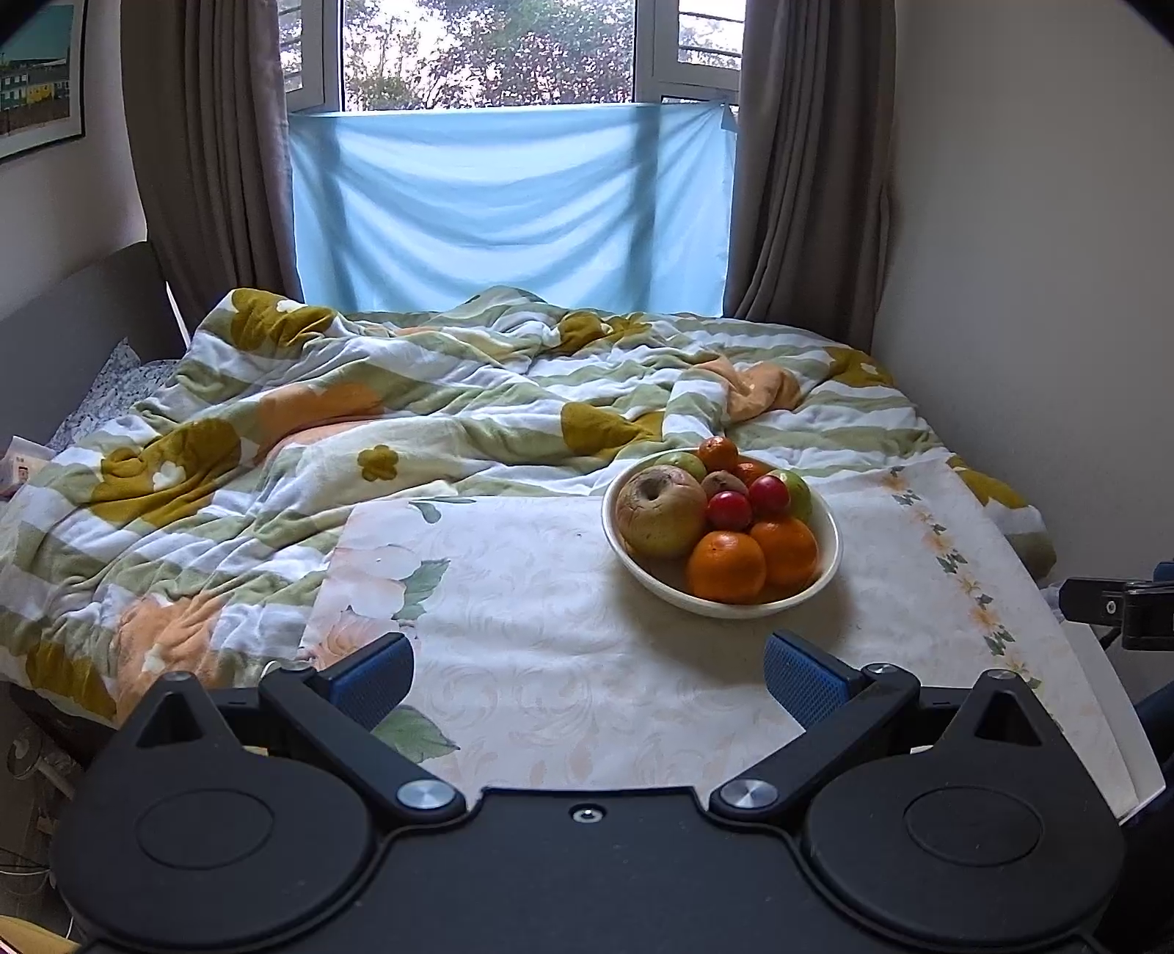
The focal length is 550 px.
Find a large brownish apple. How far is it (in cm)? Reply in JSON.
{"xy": [660, 511], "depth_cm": 38.1}
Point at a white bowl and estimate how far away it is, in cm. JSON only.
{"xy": [829, 566], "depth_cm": 37.5}
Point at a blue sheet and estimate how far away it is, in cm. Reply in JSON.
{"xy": [514, 206], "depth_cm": 133.3}
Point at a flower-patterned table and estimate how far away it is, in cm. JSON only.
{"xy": [527, 624], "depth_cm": 37.4}
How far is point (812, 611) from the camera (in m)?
0.386
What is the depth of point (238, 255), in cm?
112.1
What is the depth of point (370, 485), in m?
0.757
